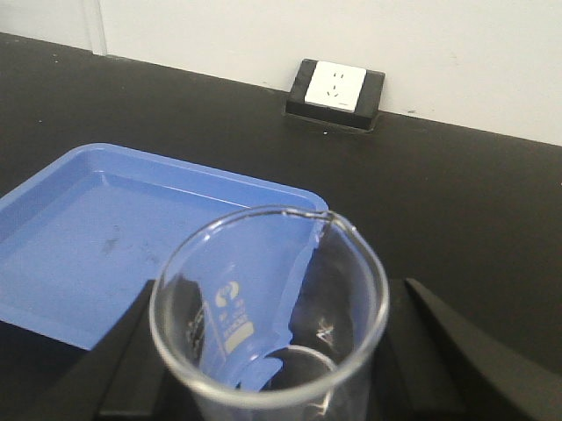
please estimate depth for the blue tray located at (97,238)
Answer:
458 mm.
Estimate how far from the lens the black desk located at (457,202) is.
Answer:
565 mm.
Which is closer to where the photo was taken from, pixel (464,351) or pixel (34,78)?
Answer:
Pixel (464,351).
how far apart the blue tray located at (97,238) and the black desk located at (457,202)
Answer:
434 mm.
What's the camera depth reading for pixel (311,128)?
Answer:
705 mm.
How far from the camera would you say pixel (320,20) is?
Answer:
735 mm.
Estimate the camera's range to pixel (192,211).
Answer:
507 mm.
